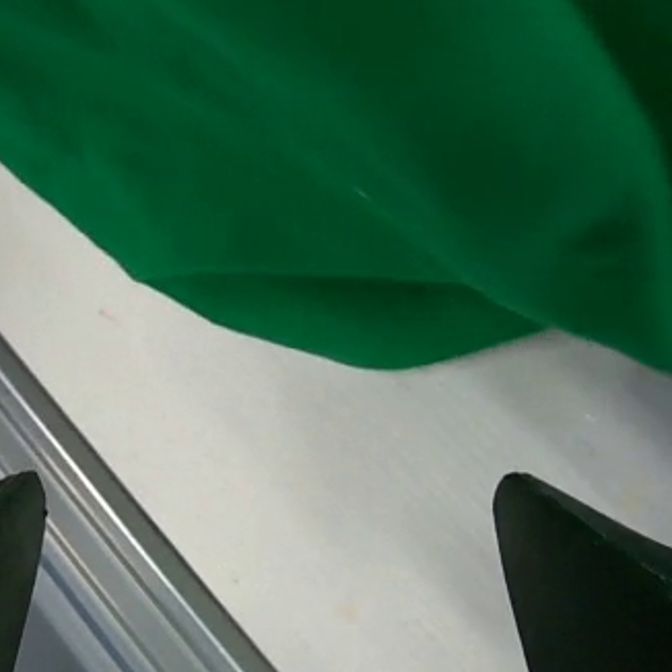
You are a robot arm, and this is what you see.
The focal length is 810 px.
How far does the green cloth at (578, 62) sit from the gripper fingertips in centimeters? Tell me briefly. -> About 9.9 cm.
